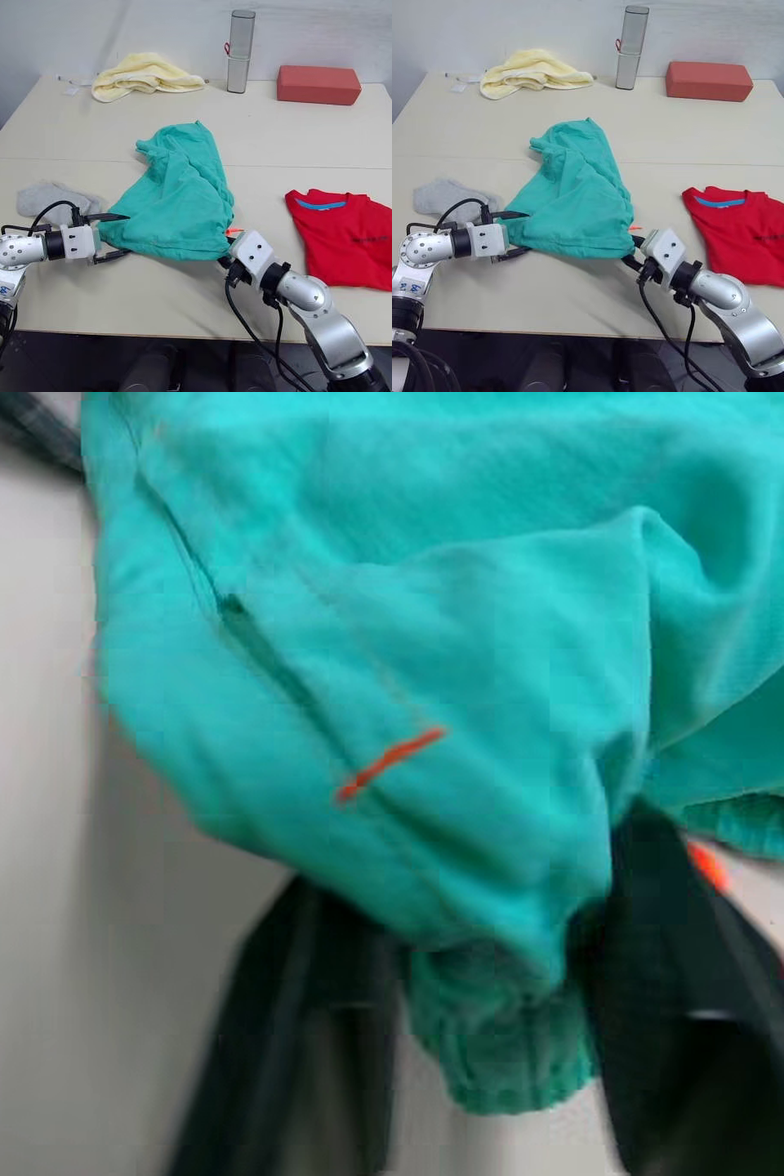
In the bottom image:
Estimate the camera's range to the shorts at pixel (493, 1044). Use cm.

7.9 centimeters.

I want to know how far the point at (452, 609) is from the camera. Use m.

0.068 meters.

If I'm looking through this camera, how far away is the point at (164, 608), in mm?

92 millimeters.

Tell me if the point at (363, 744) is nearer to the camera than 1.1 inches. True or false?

False.

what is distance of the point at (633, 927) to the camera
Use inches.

2.4 inches.

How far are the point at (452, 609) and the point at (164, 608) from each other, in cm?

4.4 centimeters.

